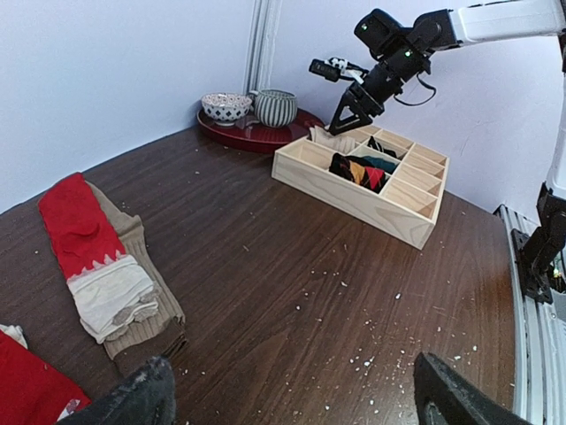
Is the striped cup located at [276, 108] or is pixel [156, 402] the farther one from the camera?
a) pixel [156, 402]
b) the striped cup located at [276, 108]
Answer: b
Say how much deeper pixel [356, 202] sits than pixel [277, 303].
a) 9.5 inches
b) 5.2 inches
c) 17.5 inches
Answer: b
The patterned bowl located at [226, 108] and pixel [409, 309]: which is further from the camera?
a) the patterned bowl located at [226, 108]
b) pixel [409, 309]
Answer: a
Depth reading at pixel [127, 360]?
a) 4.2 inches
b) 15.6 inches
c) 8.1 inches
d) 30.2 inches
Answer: c
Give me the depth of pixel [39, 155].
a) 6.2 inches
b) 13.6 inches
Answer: b
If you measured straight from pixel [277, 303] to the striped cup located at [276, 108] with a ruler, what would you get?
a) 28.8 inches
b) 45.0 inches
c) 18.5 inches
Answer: c
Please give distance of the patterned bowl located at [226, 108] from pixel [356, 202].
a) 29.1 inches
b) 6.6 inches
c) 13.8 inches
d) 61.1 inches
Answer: c
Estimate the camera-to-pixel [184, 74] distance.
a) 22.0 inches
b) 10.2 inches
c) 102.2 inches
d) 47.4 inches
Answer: a
